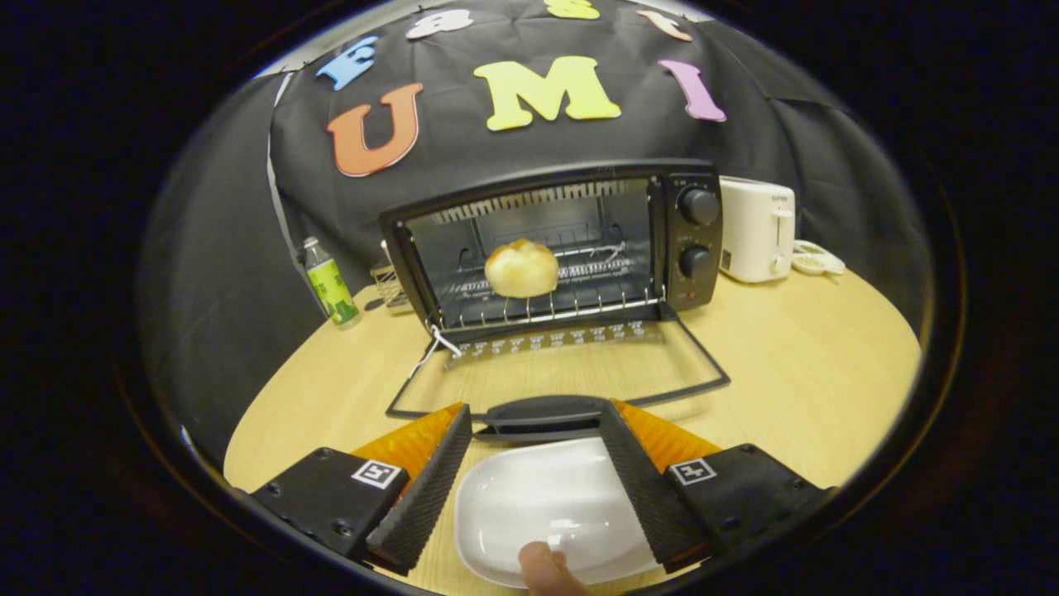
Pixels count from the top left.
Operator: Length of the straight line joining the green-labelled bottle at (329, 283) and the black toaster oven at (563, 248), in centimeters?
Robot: 42.0 cm
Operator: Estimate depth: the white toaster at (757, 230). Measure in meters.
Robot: 0.243 m
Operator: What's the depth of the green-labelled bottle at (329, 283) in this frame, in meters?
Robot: 0.379 m
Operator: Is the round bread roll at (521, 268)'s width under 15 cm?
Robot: yes
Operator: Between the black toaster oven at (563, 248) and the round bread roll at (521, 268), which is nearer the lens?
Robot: the round bread roll
